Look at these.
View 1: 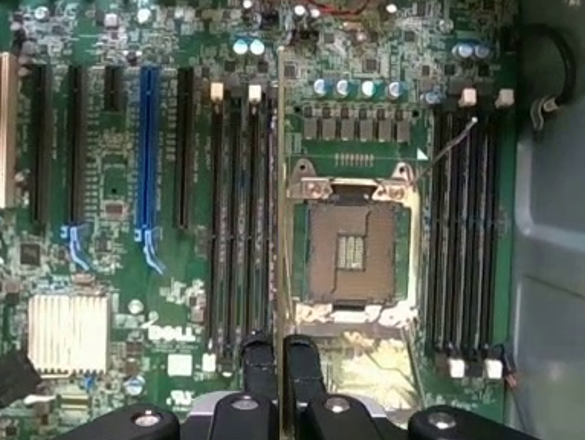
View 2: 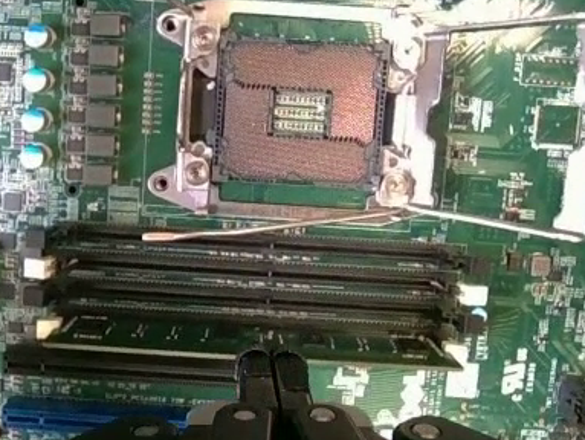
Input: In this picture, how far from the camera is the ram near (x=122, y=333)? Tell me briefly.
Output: Its depth is about 199 mm.
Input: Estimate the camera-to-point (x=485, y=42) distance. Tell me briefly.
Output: Roughly 215 mm.
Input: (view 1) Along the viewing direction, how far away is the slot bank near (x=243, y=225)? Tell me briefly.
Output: The camera is 339 mm from the slot bank near (x=243, y=225).
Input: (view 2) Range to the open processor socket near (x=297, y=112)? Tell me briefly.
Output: It's roughly 211 mm from the lens.
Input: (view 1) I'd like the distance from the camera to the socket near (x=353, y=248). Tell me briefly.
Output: 347 mm or so.
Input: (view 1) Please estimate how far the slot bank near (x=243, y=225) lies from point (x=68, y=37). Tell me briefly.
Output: Close to 146 mm.
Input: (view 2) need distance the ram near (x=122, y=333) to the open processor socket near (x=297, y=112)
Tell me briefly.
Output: About 96 mm apart.
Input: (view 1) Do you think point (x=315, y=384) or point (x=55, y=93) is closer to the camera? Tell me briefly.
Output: Point (x=315, y=384) sits closer.
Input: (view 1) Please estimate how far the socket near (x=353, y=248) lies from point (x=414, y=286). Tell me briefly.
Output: I'd say 41 mm.
